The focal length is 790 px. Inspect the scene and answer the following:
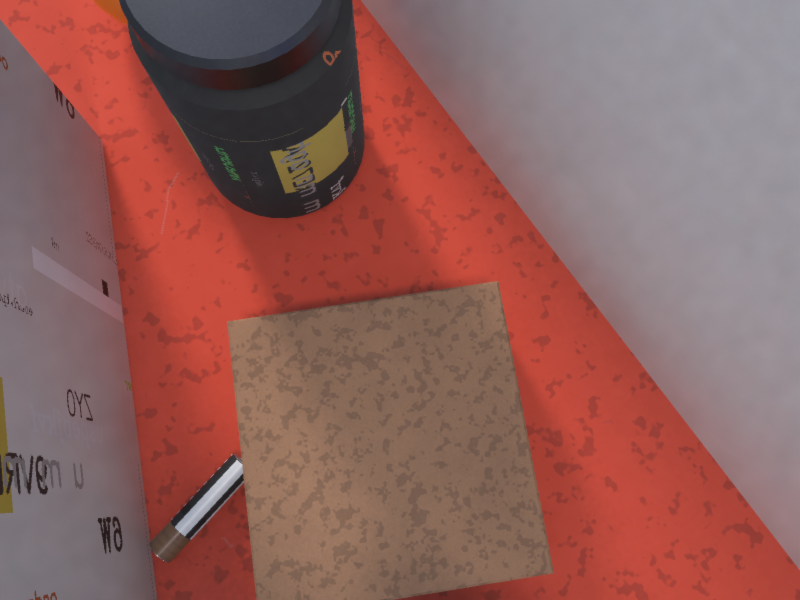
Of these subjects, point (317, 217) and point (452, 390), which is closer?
point (452, 390)

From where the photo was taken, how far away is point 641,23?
0.185 meters

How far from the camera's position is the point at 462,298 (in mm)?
280

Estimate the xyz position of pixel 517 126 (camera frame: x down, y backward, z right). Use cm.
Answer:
(-6.2, -28.2, 4.2)

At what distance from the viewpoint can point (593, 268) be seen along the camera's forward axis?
0.978 ft

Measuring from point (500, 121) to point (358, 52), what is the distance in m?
0.087

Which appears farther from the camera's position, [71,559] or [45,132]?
[45,132]

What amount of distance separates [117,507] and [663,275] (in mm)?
196

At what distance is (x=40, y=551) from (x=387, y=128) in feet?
0.688

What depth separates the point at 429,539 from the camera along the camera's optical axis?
261mm

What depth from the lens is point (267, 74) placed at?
21.9 cm

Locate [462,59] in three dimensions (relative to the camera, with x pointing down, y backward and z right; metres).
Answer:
(-0.088, -0.290, 0.023)

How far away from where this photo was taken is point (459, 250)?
324mm

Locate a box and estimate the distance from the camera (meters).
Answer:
[385,448], 0.268 meters

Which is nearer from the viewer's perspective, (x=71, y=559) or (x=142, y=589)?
(x=71, y=559)

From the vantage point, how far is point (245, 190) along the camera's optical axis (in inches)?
11.58

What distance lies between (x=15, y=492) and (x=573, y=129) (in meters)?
0.187

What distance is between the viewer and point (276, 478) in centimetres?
26.6
